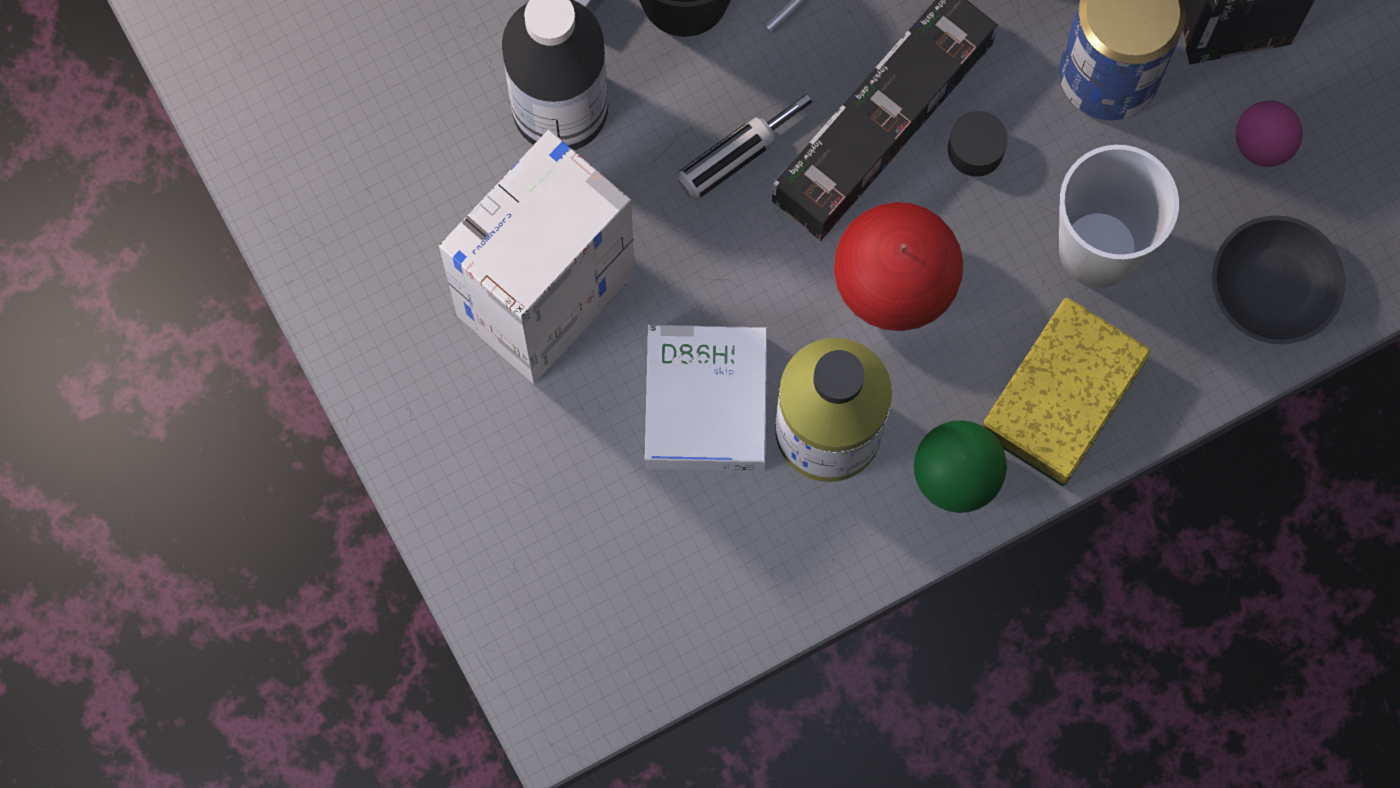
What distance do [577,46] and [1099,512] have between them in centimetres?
105.0

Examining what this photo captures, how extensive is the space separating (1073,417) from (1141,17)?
25.3cm

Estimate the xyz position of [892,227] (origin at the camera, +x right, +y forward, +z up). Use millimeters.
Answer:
(120, 2092, 104)

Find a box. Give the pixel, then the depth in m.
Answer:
(540, 256), 1.986 m

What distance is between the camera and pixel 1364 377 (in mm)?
2977

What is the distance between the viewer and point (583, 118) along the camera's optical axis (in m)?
2.125

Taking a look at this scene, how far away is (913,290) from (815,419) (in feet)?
0.404

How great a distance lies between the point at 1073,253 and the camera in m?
2.095

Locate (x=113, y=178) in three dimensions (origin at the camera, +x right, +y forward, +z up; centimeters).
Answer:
(-52.7, 301.4, 19.4)

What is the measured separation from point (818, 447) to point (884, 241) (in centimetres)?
14.4

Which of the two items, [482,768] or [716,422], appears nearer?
[716,422]

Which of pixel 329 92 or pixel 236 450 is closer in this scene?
pixel 329 92

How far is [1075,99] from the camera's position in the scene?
2.172m

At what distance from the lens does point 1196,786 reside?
2893mm

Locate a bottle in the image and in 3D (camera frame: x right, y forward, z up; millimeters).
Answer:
(556, 71), at (-88, 2046, 197)

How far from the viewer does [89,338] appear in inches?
117.33

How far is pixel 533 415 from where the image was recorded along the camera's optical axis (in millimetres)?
2138

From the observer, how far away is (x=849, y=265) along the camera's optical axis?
2.098 meters
